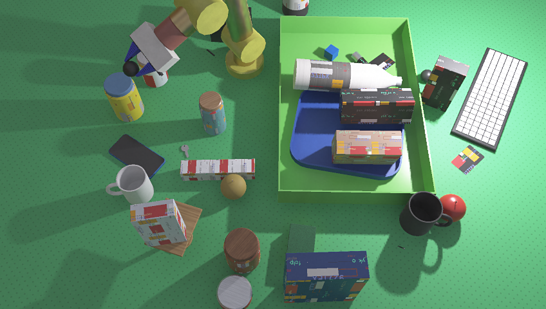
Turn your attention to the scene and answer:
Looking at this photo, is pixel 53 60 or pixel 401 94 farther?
pixel 53 60

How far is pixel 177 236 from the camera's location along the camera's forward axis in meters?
1.096

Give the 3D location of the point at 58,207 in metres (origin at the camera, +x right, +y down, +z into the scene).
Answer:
(-0.566, 0.141, 1.267)

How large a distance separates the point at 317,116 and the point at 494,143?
501mm

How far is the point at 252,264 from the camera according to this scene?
3.750 ft

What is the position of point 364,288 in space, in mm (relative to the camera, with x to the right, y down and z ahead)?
(224, 326, 1171)

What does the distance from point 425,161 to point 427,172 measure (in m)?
0.033

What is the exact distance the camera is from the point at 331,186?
4.257ft

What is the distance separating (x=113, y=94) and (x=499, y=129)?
1082 millimetres

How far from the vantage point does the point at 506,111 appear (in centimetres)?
140.2

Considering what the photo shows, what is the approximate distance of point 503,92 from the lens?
56.41 inches

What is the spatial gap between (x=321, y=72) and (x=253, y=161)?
0.319m

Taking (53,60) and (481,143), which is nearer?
(481,143)

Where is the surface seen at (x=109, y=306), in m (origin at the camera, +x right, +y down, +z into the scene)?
(-0.392, 0.364, 1.147)

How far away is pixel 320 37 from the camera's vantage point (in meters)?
1.552

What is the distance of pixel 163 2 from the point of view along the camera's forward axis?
64.04 inches

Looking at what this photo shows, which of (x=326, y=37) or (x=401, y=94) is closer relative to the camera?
(x=401, y=94)

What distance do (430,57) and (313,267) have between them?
87.0 cm

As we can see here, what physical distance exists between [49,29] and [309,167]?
973mm

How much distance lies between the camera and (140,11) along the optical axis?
5.265 feet

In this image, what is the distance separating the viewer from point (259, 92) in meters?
1.449
